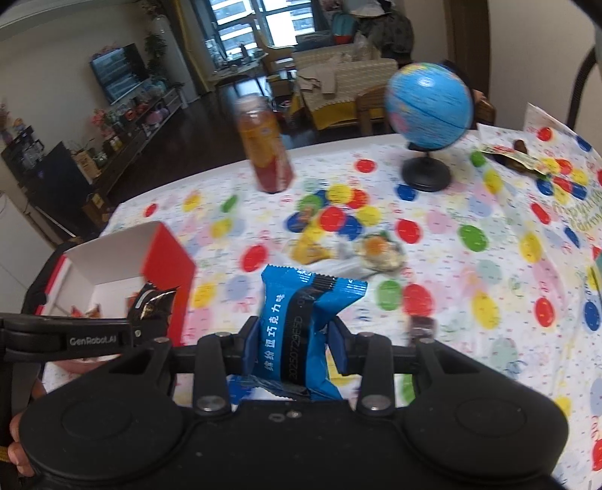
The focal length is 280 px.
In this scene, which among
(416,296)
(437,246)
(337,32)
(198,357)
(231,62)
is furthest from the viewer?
(231,62)

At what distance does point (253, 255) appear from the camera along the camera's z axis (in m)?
0.426

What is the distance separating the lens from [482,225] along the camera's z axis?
1.163 feet

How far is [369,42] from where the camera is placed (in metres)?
1.474

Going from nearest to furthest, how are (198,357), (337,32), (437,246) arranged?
(198,357)
(437,246)
(337,32)

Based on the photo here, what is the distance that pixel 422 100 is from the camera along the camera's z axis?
303 millimetres

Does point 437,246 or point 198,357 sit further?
point 437,246

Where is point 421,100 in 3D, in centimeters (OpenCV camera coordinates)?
(16.7, -20.8, 30.4)

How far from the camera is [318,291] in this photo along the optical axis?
128 millimetres

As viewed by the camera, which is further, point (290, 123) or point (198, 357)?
point (290, 123)

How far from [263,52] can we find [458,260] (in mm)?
4207

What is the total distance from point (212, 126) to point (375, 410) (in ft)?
10.882

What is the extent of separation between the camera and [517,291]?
27.7 cm

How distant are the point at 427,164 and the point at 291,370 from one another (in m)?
0.451

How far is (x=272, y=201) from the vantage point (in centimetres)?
49.8

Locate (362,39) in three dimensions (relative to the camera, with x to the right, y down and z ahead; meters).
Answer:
(0.481, -1.584, 1.542)

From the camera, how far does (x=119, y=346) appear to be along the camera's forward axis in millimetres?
136

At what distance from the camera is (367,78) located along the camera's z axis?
1553 mm

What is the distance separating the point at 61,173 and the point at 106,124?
1168mm

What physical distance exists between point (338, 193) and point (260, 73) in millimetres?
3575

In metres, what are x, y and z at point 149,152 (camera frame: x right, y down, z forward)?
(-1.789, -1.285, 2.926)

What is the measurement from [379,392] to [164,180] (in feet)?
8.645

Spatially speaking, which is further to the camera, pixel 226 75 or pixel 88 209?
pixel 226 75
